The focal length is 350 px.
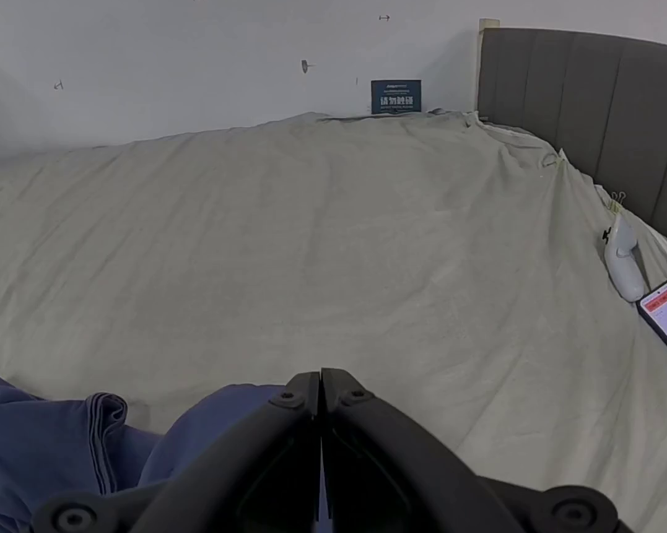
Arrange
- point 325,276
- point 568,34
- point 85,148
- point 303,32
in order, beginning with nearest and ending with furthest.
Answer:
1. point 325,276
2. point 568,34
3. point 303,32
4. point 85,148

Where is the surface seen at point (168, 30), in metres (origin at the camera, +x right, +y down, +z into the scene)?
(-0.557, -0.775, 0.908)

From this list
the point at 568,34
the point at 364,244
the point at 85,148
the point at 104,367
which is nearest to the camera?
the point at 104,367

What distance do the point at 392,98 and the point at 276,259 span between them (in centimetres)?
90.9

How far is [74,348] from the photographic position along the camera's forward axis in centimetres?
32.7

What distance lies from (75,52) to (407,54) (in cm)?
122.3

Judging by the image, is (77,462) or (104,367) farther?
(104,367)

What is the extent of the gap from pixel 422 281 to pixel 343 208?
19.4cm

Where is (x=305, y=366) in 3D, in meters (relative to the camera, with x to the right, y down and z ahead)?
(-0.026, 0.094, 0.325)

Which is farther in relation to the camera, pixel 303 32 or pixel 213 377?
pixel 303 32

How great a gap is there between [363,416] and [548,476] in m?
0.243

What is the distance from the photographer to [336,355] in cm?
33.4

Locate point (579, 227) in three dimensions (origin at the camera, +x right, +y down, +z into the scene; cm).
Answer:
(37.0, -4.8, 44.6)

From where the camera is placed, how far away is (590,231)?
17.29 inches

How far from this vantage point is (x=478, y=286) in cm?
38.7

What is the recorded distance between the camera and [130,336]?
34.8 centimetres

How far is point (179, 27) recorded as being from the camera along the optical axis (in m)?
0.910

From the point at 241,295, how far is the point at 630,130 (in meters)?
0.639

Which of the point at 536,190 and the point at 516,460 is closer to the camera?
the point at 516,460

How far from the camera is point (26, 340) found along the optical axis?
1.069 feet

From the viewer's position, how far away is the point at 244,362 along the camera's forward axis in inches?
12.94

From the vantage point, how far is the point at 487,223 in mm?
475

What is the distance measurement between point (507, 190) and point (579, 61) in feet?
1.056
